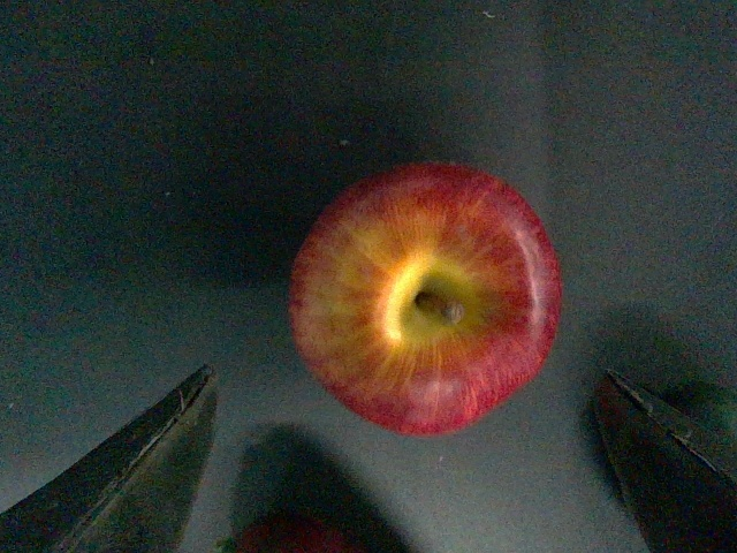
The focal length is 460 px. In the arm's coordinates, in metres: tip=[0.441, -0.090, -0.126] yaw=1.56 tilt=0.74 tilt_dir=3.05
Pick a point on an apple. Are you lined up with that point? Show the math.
Apple: pixel (427, 297)
Where the gripper would land, going straight down: (398, 384)
Gap right in the picture ≈ 0.007 m
Gap up in the picture ≈ 0.021 m
Picture right, in the arm's axes = (cos(yaw), sin(yaw)) = (cos(1.56), sin(1.56)) = (0.011, 1.000)
Picture up, in the arm's axes = (-sin(yaw), cos(yaw)) = (-1.000, 0.011)
Move = gap right × picture right + gap up × picture up = 0.007 × (0.011, 1.000) + 0.021 × (-1.000, 0.011) = (-0.021, 0.007) m
Target = tip + move = (0.441, -0.090) + (-0.021, 0.007) = (0.420, -0.083) m
Length of the move = √((-0.021)² + 0.007²) = 0.022 m
Lined up (within 0.02 m)? 0.022 ≥ 0.02, so no
